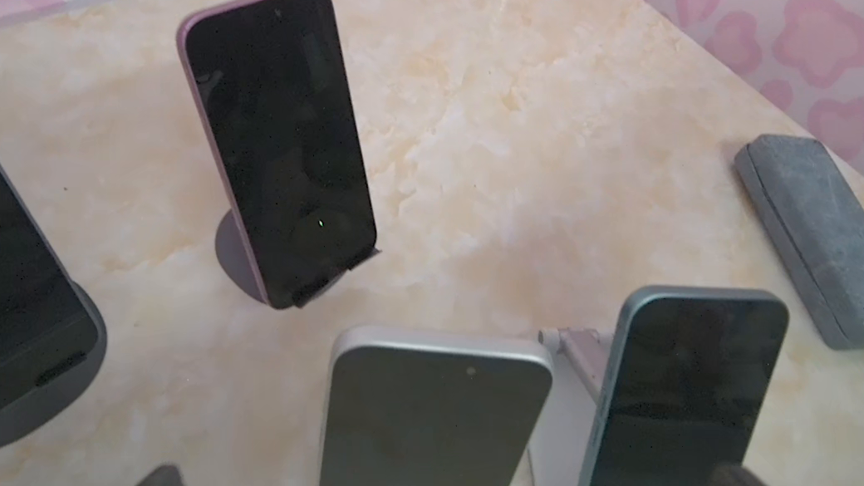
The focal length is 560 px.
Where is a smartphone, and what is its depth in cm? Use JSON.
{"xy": [435, 400], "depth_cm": 18.0}
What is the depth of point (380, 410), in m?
0.182
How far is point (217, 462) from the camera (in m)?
0.275
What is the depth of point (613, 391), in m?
0.219
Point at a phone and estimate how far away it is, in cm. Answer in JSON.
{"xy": [258, 50], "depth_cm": 24.1}
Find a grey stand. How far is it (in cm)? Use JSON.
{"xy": [579, 351], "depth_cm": 31.0}
